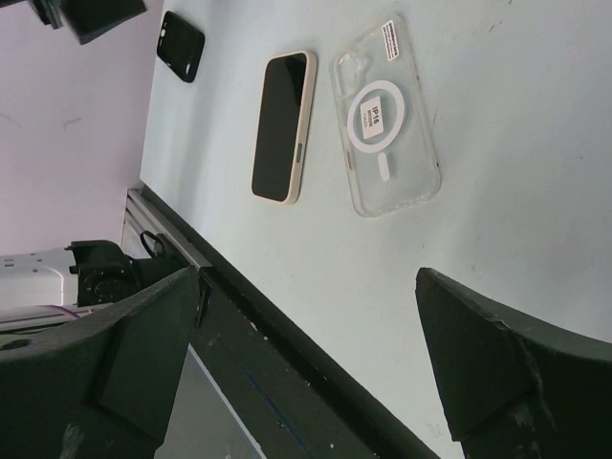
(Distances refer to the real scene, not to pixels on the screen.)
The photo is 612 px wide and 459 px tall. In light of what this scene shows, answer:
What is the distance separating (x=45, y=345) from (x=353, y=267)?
0.868ft

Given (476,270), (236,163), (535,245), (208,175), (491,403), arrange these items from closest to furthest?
1. (491,403)
2. (535,245)
3. (476,270)
4. (236,163)
5. (208,175)

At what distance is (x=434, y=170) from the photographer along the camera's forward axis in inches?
10.38

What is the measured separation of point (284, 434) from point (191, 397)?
0.23 metres

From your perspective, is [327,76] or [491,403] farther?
[327,76]

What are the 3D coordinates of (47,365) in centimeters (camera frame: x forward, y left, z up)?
(6.4, 4.6, -2.3)

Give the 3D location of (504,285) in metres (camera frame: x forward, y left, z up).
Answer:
(0.230, -0.120, -0.033)

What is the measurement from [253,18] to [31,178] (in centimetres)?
52.4

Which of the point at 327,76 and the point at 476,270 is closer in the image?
the point at 476,270

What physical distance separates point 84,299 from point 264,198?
0.27 meters

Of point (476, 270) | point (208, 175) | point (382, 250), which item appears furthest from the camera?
point (208, 175)

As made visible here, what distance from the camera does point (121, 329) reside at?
0.09 metres

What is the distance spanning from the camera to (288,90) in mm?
371

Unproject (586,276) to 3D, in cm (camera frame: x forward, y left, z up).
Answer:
(19.8, -14.8, -2.4)

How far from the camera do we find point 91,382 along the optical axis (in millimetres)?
77

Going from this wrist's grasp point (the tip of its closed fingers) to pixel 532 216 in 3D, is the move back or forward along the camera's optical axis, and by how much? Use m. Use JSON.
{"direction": "forward", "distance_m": 0.069}

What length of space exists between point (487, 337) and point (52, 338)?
99mm

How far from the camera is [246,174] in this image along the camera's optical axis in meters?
0.45

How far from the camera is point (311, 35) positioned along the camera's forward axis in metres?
0.36

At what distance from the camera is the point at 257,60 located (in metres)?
0.43

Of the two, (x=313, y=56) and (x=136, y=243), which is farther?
(x=136, y=243)

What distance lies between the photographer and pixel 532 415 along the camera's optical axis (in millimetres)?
72

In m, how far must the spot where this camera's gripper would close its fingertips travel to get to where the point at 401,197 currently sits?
0.16

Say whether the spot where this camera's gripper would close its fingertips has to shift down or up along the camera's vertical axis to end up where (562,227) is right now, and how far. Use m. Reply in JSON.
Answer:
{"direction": "up", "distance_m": 0.020}

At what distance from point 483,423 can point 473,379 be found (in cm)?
1.0

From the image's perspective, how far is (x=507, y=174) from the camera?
0.750 feet

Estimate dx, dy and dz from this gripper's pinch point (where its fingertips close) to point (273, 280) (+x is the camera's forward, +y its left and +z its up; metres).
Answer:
(0.260, 0.038, -0.036)
